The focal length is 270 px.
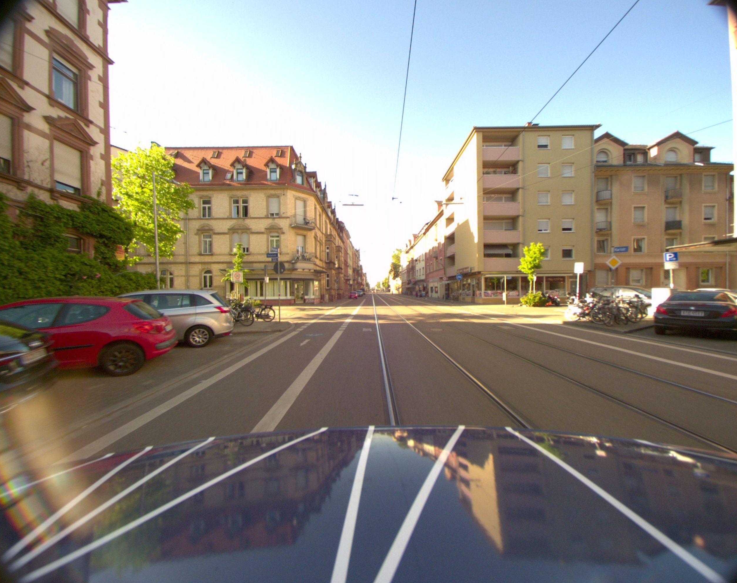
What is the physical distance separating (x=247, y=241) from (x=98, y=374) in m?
25.3

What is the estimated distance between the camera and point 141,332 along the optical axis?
522 centimetres

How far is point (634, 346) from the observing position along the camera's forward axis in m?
7.56

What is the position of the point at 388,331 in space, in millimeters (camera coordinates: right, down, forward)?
(834, 1601, 10738)

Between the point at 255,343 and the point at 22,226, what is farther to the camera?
the point at 22,226

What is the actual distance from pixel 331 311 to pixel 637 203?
3273 cm

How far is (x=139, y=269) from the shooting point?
27.9 metres

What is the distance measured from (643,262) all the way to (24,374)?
4041cm

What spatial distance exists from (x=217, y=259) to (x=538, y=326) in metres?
28.6

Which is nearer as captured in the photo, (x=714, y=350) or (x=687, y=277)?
(x=714, y=350)

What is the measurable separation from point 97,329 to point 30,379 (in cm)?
166

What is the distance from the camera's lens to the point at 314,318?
16.1 meters

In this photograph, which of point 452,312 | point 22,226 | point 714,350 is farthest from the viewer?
point 452,312

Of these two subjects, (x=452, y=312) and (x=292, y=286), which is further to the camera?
(x=292, y=286)

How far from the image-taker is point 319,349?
7.79 m

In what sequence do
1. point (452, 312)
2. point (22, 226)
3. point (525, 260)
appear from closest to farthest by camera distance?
point (22, 226), point (452, 312), point (525, 260)

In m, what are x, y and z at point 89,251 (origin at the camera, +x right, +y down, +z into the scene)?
(-12.36, -1.78, 11.98)

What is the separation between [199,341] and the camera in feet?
24.7

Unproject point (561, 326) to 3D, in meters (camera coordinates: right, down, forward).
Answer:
(8.68, 1.56, 11.81)

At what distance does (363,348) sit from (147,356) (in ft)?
15.9

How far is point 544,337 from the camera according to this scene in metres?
8.96

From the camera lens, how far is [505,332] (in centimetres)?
992

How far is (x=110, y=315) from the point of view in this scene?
5092mm
